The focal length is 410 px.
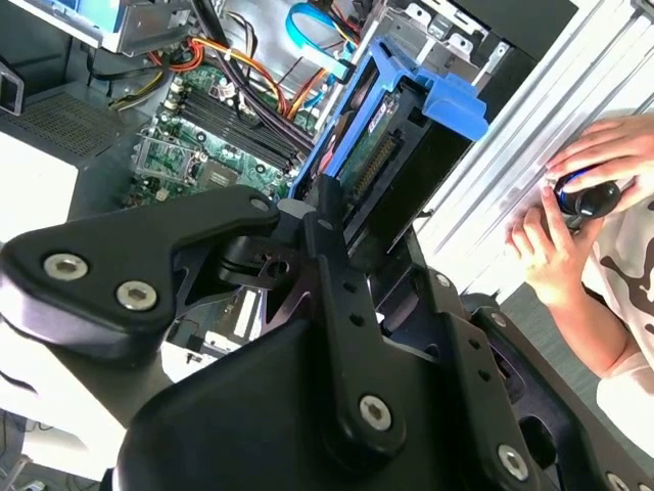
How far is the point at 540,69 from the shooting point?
0.42 metres

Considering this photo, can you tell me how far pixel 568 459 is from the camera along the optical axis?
0.09 m

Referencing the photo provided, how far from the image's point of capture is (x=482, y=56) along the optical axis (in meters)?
0.27

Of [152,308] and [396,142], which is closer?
[152,308]

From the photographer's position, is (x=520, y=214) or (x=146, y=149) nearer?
(x=146, y=149)

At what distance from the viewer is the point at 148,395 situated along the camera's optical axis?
6.6 cm

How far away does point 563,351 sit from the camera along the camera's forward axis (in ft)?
5.89

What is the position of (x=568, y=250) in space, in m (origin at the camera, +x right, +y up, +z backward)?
(0.290, -0.008, -0.479)

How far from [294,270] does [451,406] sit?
0.05m

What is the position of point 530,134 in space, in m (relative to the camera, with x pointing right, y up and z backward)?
(0.234, 0.124, -0.458)

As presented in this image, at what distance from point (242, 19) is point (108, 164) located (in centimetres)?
18.8

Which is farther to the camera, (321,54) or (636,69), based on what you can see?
(636,69)

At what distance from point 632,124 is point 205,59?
445 mm

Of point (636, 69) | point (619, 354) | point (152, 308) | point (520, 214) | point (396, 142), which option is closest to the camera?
point (152, 308)

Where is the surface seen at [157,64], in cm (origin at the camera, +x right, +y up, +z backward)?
(-15.9, 16.9, -38.0)

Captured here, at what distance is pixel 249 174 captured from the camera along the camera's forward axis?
1.569 feet

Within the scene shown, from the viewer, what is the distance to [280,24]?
407 millimetres

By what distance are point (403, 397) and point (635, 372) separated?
700 millimetres

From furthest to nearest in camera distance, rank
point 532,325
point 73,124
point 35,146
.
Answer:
1. point 532,325
2. point 73,124
3. point 35,146

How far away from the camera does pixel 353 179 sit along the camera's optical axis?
138 millimetres

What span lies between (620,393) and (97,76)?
82.0cm

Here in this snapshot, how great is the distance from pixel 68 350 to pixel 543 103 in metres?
0.50

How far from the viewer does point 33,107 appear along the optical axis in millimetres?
361
